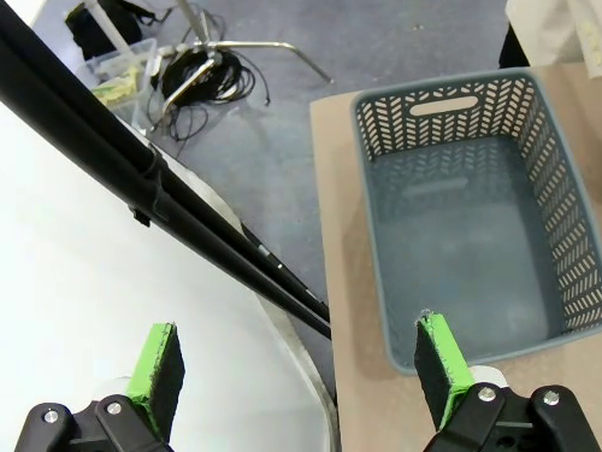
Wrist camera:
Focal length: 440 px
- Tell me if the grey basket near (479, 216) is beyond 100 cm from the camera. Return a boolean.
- false
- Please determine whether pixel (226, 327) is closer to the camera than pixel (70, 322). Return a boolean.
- false
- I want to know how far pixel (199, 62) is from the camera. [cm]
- 192.7 cm
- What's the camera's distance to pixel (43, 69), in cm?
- 22.5 cm
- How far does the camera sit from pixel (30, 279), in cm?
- 43.4 cm
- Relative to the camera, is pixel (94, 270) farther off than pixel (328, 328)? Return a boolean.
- false
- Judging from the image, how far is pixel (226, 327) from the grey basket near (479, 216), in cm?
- 64.5 cm
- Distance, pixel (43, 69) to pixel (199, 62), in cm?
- 185.8 cm
